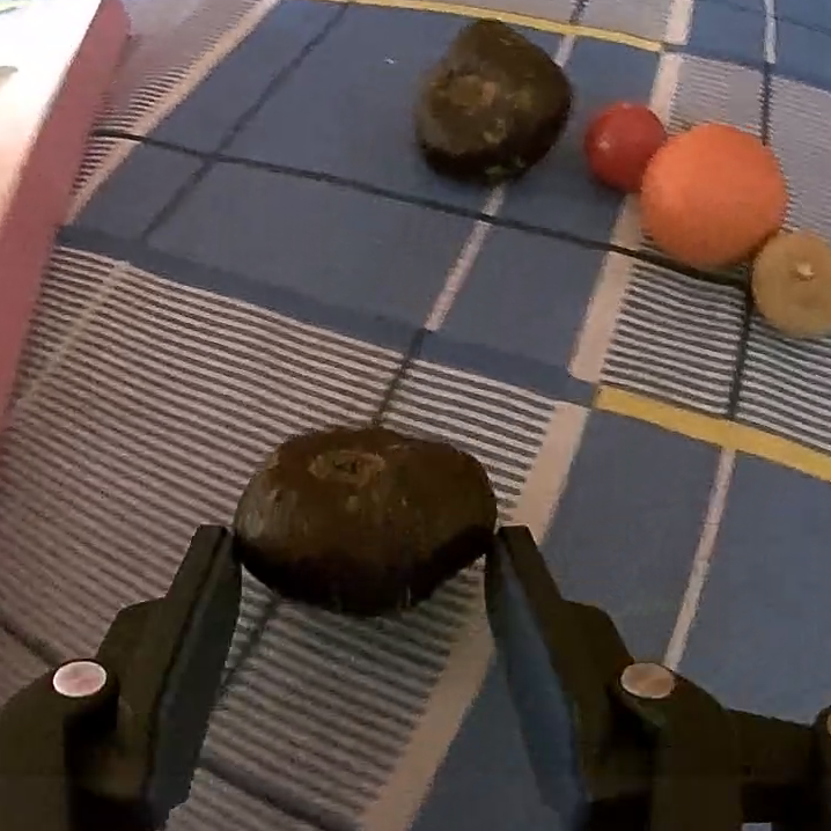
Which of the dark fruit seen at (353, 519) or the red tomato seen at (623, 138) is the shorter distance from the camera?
Pretty sure it's the dark fruit.

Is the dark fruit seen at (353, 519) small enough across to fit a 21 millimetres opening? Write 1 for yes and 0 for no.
0

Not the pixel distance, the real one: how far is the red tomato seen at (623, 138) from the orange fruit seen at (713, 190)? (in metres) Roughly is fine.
I'd say 0.04 metres.

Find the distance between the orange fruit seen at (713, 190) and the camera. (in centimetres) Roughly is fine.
Depth: 15 centimetres.

